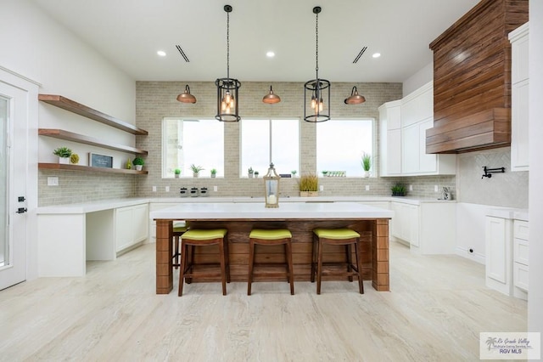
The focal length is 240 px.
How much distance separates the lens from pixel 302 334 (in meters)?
1.95

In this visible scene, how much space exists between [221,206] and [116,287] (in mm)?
1495

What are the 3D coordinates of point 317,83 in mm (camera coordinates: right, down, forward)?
(528, -1109, 2795)

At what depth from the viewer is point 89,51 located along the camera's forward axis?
406 centimetres

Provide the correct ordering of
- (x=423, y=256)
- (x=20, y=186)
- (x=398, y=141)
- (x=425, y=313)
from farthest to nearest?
(x=398, y=141)
(x=423, y=256)
(x=20, y=186)
(x=425, y=313)

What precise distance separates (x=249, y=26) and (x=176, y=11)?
984 mm

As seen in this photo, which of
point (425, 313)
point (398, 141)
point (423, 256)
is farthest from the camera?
point (398, 141)

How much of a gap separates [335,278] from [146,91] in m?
5.42

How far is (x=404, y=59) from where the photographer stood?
452 centimetres

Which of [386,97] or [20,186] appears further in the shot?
[386,97]

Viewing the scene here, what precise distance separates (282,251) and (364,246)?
996 millimetres

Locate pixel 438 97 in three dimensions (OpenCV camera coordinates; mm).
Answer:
(2571, -1289, 3775)

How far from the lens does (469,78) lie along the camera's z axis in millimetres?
3154

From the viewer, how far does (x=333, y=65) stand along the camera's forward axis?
4.73 metres

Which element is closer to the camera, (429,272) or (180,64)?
(429,272)

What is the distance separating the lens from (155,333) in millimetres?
1963

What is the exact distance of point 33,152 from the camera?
3084 mm

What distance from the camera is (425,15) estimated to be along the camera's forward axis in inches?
131

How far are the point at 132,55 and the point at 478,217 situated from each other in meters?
6.27

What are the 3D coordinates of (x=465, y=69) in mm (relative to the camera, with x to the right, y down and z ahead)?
(2559, -1473, 3232)

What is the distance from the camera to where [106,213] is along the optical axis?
150 inches

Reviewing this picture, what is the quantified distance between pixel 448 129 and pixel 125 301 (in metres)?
4.55
